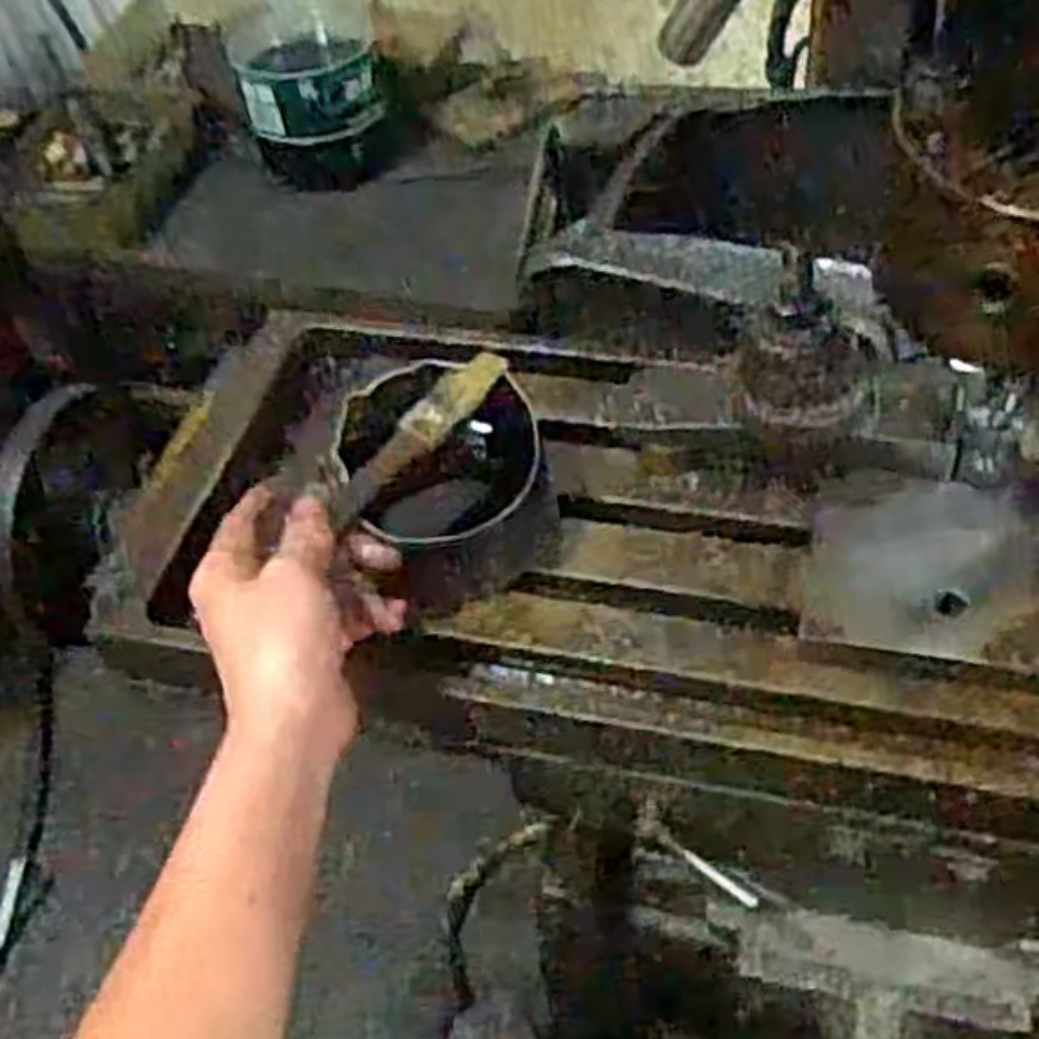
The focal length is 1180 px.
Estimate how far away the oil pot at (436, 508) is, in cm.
57.4
